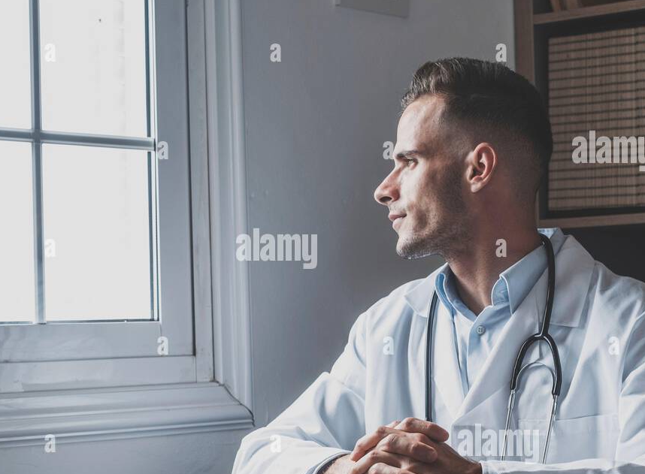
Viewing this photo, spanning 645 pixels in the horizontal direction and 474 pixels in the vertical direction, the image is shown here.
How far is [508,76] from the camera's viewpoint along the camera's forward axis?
175 cm

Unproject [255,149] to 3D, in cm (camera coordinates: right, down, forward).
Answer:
(-13, -16, 182)

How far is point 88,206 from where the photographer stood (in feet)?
5.72

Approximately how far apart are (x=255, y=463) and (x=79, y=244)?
1.70 ft

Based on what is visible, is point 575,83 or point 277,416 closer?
point 277,416

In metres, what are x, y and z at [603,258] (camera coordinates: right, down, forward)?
(0.64, 0.05, 2.27)

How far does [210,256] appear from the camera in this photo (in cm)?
182

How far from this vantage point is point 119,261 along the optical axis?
69.8 inches

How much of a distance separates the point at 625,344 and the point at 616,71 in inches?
33.5

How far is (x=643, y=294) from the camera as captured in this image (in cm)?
155

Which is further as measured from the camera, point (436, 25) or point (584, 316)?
point (436, 25)

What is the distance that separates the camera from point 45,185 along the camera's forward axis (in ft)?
5.57

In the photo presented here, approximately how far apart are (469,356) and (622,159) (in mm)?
703

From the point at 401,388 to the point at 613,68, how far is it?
3.02 feet

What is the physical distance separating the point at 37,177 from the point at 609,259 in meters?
1.30

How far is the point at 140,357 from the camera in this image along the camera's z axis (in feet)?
5.68

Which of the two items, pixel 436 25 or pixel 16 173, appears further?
pixel 436 25

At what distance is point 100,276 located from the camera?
5.72 ft

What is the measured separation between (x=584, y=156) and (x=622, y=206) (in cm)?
13

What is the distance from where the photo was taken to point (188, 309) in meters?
1.80

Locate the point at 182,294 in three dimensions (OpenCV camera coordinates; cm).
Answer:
(-26, 11, 180)
